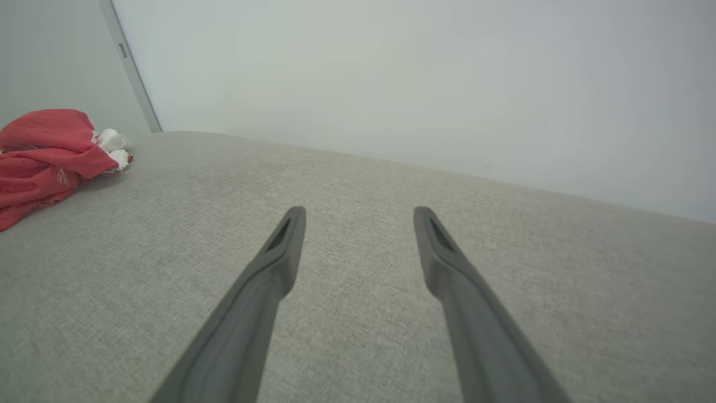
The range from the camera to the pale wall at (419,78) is 43.6 cm.
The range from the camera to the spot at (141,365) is 13.6 cm.
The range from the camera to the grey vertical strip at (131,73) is 78.0 cm.
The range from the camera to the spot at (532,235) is 21.1 cm.
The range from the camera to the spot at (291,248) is 8.6 cm.
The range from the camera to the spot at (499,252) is 19.5 cm.
